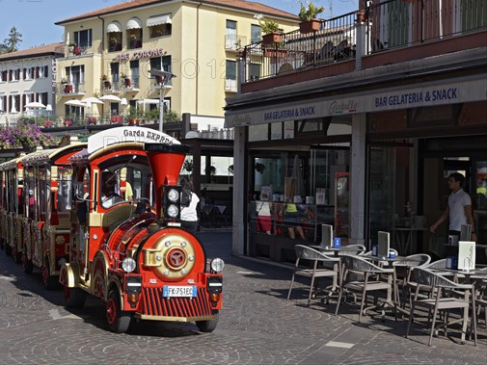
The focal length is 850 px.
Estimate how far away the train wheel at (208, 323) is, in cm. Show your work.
Opposite edges: (195, 325), (219, 314)
Actual size ≈ 31.5 cm
Apparent size = √((219 − 195)² + (325 − 314)²) = 26 px
Distance = focal length × actual size / apparent size = 850 × 31.5 / 26 = 1029.8 cm
